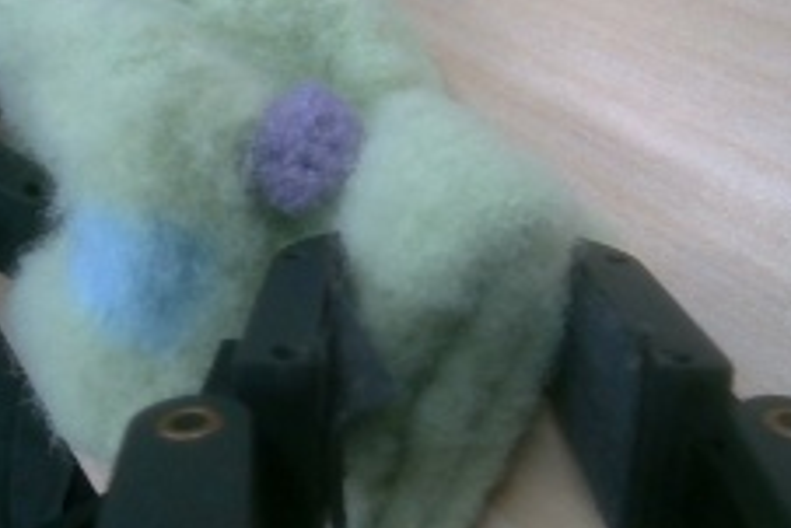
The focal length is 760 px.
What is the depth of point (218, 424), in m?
0.067
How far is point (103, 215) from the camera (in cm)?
11.8
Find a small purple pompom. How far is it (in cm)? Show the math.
Position in the image: (306, 148)
Endpoints: (273, 209), (331, 93)
Size in the image = √((331 − 273)² + (209 − 93)²) = 130 px
Actual size ≈ 1.8 cm
Depth = focal length × actual size ÷ size in the image = 760 × 1.8 ÷ 130 = 10.5 cm
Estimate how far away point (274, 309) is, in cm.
8.0
